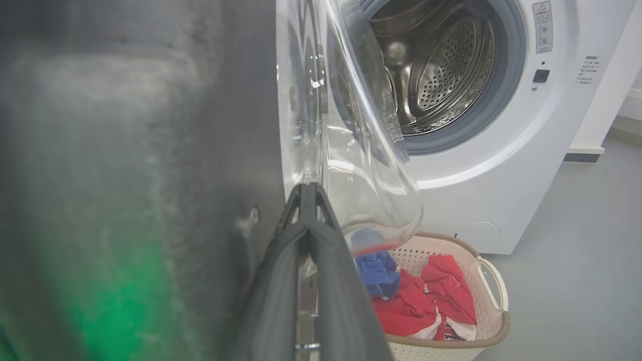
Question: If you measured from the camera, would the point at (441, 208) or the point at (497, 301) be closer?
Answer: The point at (497, 301)

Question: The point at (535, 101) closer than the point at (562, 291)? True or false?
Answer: True

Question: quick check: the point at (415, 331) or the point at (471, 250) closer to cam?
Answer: The point at (415, 331)

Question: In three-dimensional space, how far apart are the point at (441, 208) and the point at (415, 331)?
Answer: 11.2 inches

